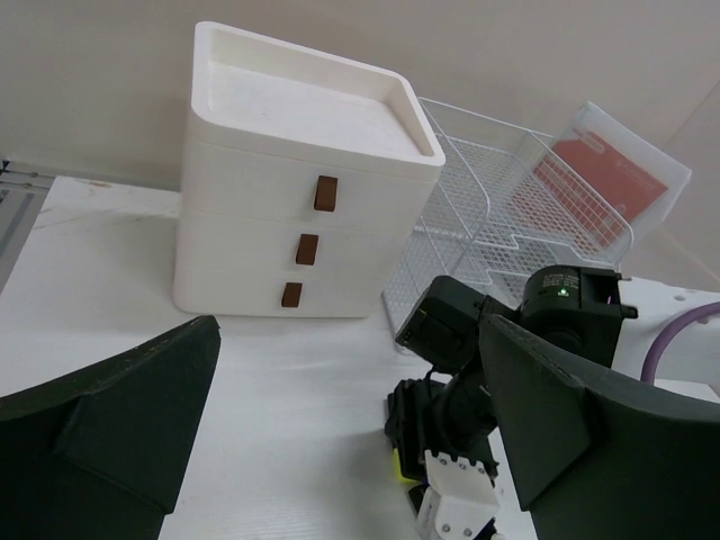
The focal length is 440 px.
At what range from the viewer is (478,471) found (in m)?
0.38

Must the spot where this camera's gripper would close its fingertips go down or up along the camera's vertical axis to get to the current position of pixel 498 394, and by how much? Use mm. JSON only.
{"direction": "down", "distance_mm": 19}

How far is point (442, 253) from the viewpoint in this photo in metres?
0.83

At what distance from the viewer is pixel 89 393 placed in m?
0.08

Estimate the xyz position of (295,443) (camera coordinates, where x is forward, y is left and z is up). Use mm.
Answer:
(464, 72, -177)

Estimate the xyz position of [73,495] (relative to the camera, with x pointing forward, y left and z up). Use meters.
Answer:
(0.077, 0.051, -0.039)

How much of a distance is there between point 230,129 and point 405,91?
0.885 ft

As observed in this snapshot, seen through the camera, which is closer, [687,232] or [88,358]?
[88,358]

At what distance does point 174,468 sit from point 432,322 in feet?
0.88

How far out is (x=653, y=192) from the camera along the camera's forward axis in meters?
0.62

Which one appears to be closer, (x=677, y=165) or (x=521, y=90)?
(x=677, y=165)

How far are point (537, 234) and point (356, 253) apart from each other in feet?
1.26

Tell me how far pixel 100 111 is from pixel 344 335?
0.48 meters

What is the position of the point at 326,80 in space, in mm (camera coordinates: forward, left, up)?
(557, 46, 249)

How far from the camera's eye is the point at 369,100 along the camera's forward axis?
1.911 feet

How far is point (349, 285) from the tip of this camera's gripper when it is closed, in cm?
42.1

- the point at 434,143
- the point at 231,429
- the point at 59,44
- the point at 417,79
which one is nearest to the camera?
the point at 231,429

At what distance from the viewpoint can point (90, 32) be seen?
0.56 meters

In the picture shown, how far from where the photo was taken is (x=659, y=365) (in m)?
0.29

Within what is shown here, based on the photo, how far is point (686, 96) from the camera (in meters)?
0.83

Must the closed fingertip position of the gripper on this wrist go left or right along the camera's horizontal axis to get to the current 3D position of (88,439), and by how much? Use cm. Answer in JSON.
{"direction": "left", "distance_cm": 4.5}

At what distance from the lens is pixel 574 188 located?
0.71 meters

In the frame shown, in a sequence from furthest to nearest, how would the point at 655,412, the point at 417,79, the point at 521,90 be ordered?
the point at 521,90 > the point at 417,79 > the point at 655,412

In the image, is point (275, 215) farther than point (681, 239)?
No

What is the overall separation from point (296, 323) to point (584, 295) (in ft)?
1.24

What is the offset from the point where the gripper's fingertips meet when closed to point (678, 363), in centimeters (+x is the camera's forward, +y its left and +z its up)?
(14.0, -21.6, -4.2)

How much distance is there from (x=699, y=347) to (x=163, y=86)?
0.69 metres
